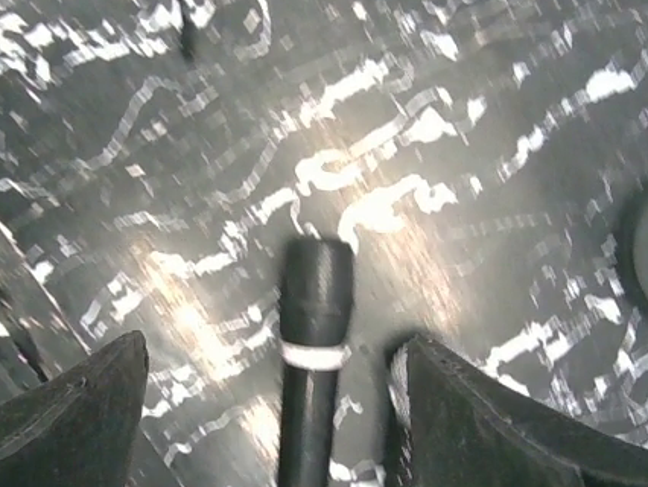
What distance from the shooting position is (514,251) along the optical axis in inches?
14.82

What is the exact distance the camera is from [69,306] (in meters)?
0.363

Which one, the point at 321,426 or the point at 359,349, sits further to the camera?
the point at 359,349

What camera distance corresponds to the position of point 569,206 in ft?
1.237

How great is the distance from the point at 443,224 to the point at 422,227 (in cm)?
1.3

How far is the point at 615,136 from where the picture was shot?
377 millimetres

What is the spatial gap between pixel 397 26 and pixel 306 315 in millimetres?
182

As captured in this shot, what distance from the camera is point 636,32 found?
375mm

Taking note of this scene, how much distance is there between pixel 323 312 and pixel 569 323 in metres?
0.161

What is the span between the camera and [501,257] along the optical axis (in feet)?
1.234

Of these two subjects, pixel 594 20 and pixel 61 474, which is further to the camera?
pixel 594 20

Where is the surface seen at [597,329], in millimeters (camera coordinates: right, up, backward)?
(170, -54, -381)

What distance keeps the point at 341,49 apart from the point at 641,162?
7.69 inches

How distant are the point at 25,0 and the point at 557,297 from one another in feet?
1.229

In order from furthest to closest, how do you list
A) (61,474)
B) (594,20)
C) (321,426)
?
(594,20), (321,426), (61,474)

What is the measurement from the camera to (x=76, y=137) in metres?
0.360

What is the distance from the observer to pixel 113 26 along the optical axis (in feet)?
1.176

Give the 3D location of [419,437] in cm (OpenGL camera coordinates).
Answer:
(2.2, -4.4, -13.6)

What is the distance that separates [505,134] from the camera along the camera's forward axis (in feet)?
1.225

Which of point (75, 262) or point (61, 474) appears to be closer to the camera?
point (61, 474)

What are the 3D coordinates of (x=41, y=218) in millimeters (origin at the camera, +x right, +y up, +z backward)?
(-176, 16, -361)

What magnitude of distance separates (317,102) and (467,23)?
4.00 inches

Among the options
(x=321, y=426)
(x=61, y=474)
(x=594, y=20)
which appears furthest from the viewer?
(x=594, y=20)
